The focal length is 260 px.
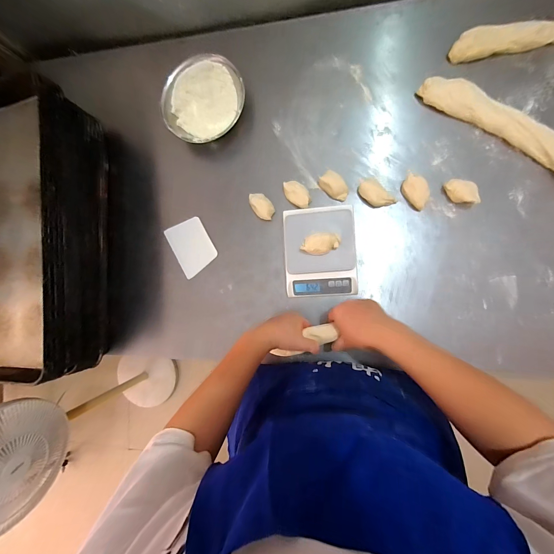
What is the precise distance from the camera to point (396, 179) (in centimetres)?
55.7

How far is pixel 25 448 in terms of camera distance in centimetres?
74.4

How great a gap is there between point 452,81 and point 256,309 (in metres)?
0.60

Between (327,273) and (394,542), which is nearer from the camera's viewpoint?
(394,542)

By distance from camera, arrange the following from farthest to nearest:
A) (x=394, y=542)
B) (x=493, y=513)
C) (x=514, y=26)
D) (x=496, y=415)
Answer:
(x=514, y=26) → (x=496, y=415) → (x=493, y=513) → (x=394, y=542)

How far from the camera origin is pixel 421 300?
545 millimetres

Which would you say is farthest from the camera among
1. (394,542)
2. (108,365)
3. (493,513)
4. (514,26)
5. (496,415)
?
(108,365)

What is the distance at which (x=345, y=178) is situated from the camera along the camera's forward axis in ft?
1.90

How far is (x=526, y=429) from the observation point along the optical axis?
0.30m

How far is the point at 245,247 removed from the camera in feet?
1.98

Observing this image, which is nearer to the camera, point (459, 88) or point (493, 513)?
point (493, 513)

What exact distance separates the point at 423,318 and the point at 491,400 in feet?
0.75

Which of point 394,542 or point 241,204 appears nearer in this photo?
point 394,542

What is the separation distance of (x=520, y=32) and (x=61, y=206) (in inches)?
36.95

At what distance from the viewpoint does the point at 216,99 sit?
1.957 feet

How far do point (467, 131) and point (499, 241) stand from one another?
23.1 centimetres

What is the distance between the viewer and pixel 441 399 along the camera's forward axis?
14.26 inches

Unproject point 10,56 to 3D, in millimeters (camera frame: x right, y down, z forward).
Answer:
(-718, -594, 714)

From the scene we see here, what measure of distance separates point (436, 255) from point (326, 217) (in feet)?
0.78

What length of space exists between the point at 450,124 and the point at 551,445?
0.56 metres

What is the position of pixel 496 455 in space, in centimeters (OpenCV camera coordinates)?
(25.4, 20.7, 30.6)

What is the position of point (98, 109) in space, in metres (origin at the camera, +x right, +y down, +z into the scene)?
(-0.472, -0.442, 0.698)

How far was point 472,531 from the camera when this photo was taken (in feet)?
0.55
